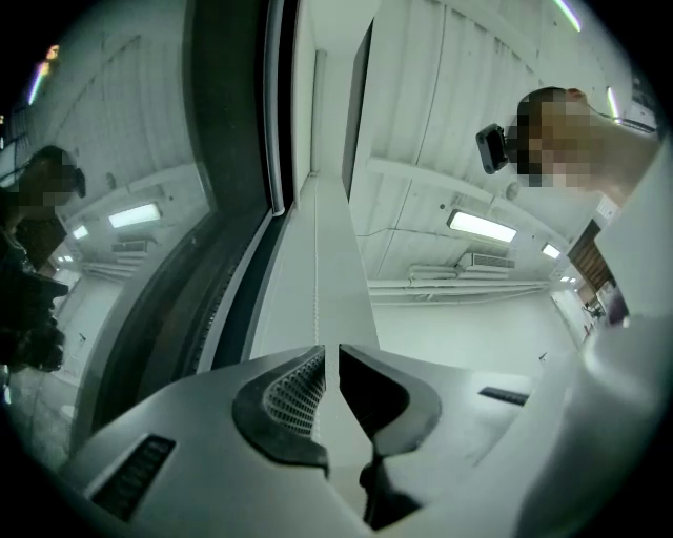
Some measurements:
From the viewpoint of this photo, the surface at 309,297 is 344 mm away.
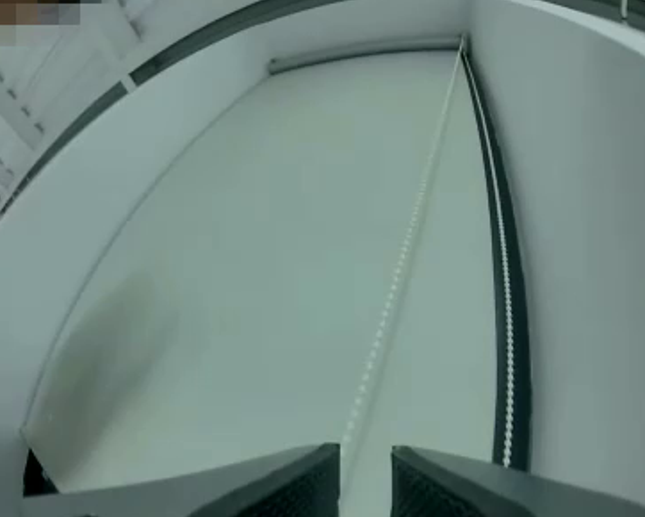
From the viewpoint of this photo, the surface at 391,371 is 224 mm away.
